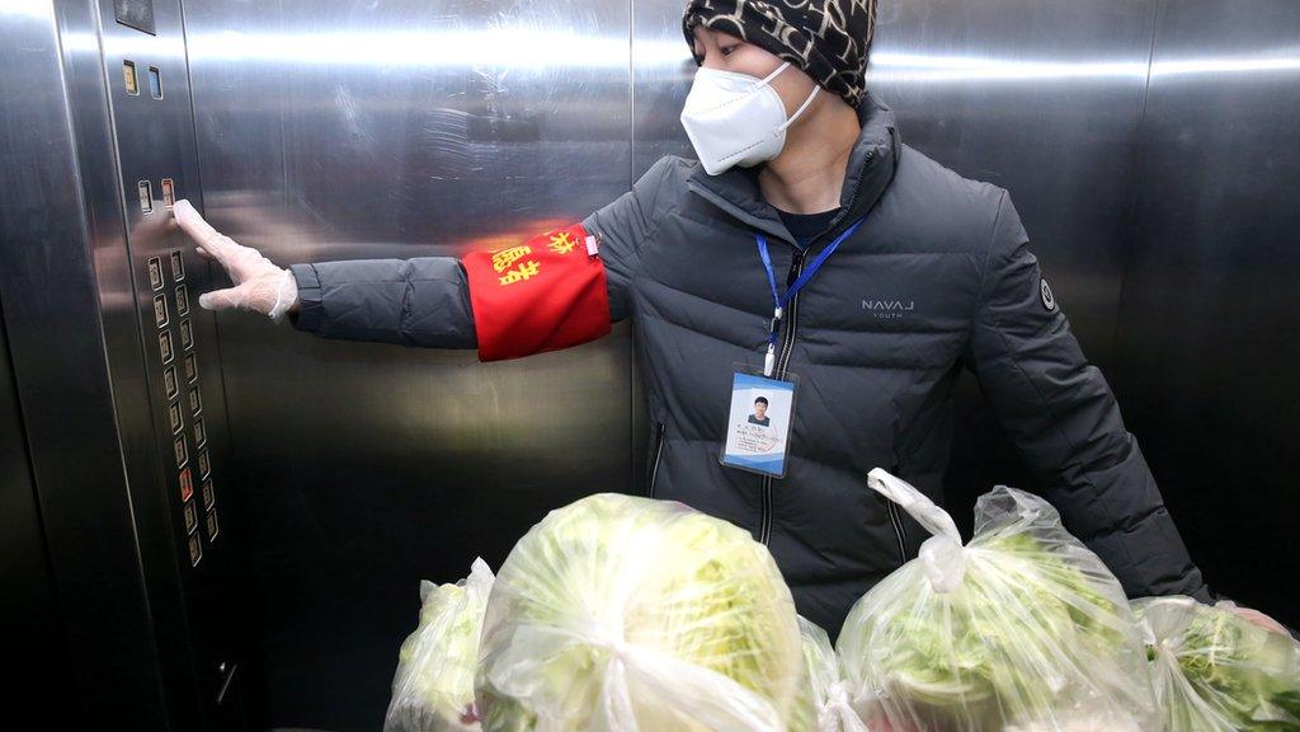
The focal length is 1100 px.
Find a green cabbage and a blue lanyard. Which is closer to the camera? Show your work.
Green cabbage: at (995, 630), depth ~ 73.8 cm
Blue lanyard: at (794, 289), depth ~ 110.2 cm
Compare the depths: 73.8 < 110.2
Closer to the camera: green cabbage
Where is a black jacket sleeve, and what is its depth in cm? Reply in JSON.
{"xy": [1072, 422], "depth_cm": 110.9}
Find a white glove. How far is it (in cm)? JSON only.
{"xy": [240, 271], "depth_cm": 117.8}
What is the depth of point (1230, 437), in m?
1.37
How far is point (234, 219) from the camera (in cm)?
133.2
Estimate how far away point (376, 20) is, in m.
1.30
